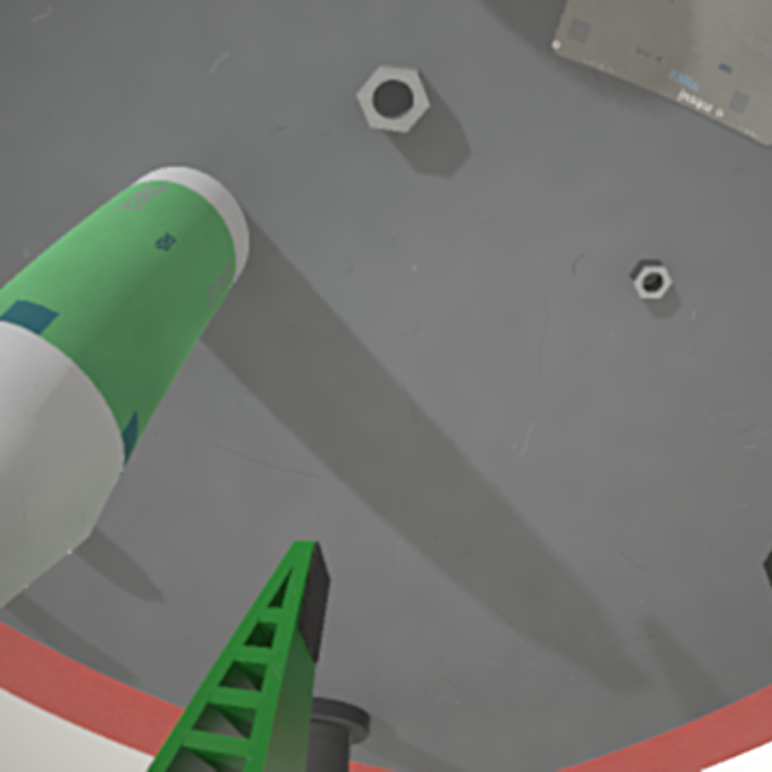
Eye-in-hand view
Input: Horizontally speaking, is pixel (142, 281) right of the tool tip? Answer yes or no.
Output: no
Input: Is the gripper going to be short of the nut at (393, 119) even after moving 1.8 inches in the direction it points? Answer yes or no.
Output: yes
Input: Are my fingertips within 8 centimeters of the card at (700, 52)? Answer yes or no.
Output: no
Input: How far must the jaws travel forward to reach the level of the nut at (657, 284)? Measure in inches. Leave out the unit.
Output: 4.4
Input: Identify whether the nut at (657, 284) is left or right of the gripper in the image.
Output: right
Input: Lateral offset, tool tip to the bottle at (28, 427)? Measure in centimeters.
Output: left 10.2
